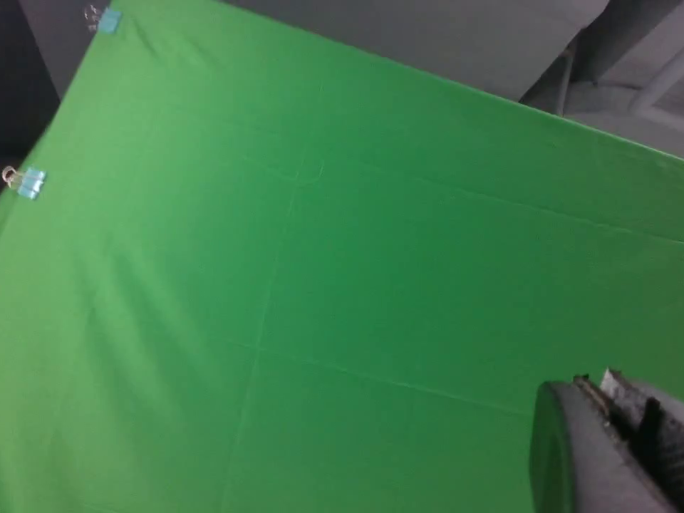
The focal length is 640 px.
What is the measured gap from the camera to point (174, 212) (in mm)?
774

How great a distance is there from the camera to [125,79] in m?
0.839

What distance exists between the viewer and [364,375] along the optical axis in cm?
73.7

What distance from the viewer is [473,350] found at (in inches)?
30.31

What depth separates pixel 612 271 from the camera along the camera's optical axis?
2.765 ft

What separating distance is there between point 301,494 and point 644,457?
2.089 feet

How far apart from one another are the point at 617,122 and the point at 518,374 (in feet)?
5.380

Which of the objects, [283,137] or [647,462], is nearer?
[647,462]

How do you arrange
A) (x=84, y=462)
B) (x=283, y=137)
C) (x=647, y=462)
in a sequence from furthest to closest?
(x=283, y=137)
(x=84, y=462)
(x=647, y=462)

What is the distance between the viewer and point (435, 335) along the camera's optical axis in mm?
769

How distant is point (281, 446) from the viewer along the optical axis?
2.278ft

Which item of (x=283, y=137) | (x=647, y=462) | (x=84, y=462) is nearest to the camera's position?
(x=647, y=462)

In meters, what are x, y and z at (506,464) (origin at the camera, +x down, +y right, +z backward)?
(0.235, 0.187, -0.726)

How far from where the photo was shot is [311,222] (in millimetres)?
799

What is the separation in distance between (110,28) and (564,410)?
0.904m

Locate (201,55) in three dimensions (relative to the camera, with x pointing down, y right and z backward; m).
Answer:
(-0.271, -0.189, -0.874)

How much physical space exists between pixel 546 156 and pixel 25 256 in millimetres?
673

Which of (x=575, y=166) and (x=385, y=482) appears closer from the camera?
(x=385, y=482)

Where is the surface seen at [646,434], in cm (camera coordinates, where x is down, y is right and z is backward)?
(2.6, 4.5, -9.5)

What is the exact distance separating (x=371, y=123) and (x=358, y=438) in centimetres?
41.4

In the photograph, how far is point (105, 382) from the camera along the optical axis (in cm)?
68.9

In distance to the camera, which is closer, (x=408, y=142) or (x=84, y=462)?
(x=84, y=462)

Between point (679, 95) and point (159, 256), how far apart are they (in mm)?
1999
